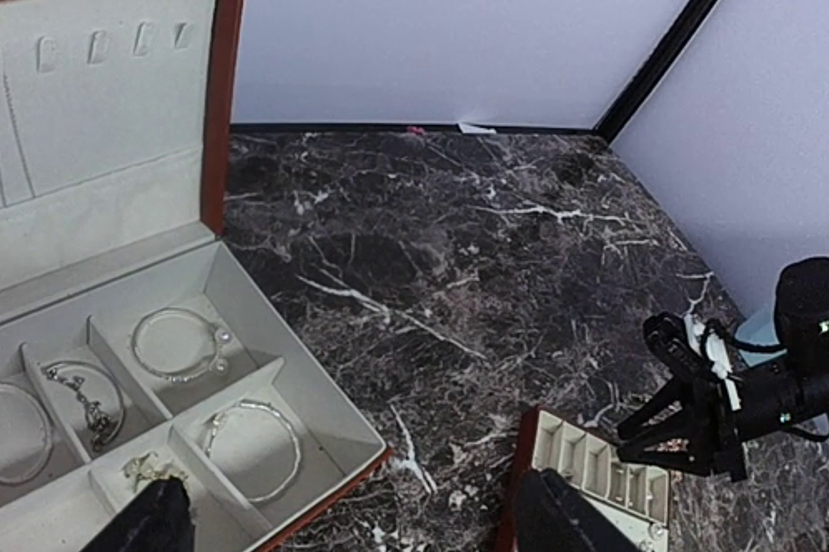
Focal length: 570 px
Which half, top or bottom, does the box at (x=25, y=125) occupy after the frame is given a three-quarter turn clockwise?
Bottom.
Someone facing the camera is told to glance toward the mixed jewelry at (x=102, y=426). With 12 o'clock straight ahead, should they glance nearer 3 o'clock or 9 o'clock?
3 o'clock.
